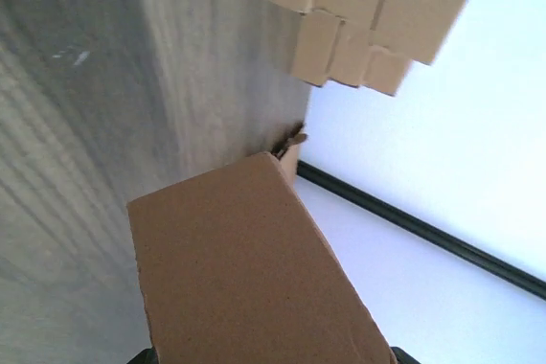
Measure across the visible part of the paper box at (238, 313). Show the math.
True size ≈ 5.1 cm
Opposite edges: (149, 329), (356, 294)
Size in the image = √((356 - 149)² + (329 - 294)²) = 210 px
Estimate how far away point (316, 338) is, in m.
0.086
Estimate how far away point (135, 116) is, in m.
0.297
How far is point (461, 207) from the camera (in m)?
0.834
